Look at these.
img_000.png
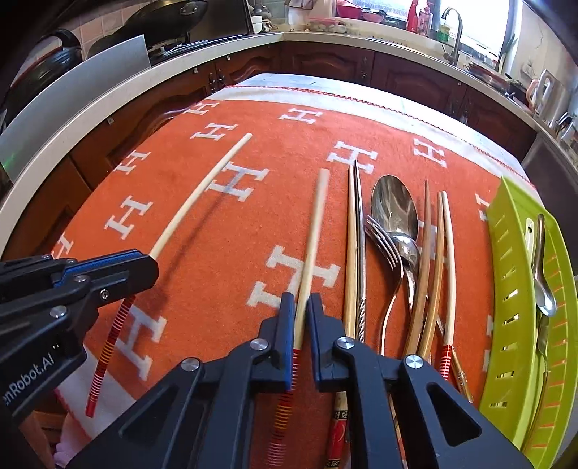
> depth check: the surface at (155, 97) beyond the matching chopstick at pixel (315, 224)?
Yes
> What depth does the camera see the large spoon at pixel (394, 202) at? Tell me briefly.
Close to 0.14 m.
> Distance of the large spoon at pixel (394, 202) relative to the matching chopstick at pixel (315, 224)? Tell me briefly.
Just about 0.06 m.
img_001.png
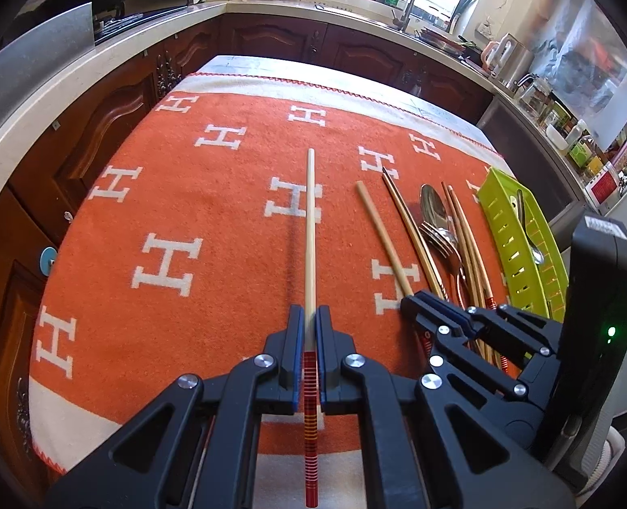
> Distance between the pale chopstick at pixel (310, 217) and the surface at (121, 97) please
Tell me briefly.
~0.39 m
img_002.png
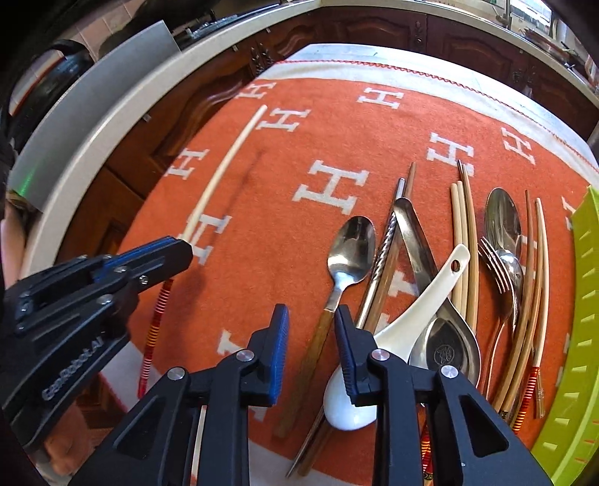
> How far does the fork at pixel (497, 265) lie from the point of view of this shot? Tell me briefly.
It's 0.12 m away.
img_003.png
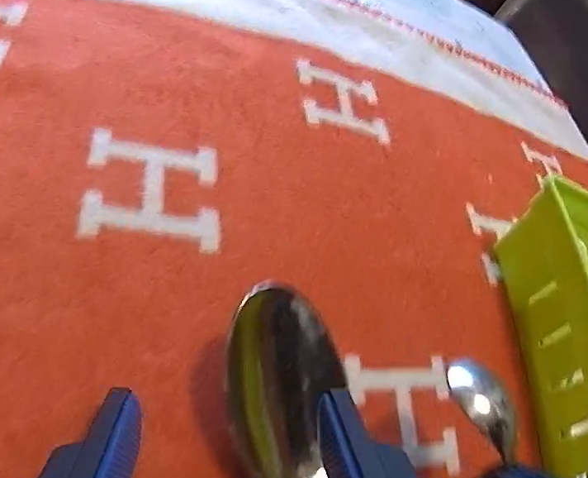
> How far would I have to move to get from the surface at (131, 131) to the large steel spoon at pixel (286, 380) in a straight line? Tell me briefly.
Straight line: 0.10 m.
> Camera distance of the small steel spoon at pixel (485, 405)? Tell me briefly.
It's about 0.13 m away.
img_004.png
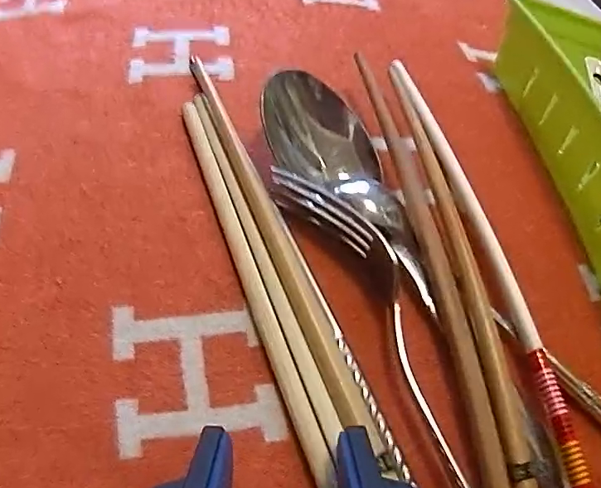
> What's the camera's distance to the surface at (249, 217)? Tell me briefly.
It's about 0.16 m away.
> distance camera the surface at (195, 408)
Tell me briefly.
Estimated at 0.13 m.
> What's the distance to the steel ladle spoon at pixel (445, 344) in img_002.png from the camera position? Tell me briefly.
0.11 m.
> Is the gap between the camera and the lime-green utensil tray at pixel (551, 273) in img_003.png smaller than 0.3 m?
Yes
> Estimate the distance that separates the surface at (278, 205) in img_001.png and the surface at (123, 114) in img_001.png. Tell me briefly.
Straight line: 0.36 m.
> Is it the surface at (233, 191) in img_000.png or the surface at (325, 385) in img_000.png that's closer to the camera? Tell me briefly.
Closer: the surface at (325, 385) in img_000.png
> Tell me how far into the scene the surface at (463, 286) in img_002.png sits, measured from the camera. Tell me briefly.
It's about 0.13 m away.
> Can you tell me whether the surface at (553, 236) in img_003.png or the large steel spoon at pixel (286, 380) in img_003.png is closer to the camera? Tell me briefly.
The large steel spoon at pixel (286, 380) in img_003.png is nearer.
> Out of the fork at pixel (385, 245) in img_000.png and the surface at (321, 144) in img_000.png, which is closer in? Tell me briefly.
The fork at pixel (385, 245) in img_000.png, it seems.
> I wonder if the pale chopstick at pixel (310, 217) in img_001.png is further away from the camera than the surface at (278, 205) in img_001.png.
No
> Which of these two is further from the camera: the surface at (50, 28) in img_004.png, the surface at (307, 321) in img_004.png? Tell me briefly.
The surface at (50, 28) in img_004.png is the farther one.
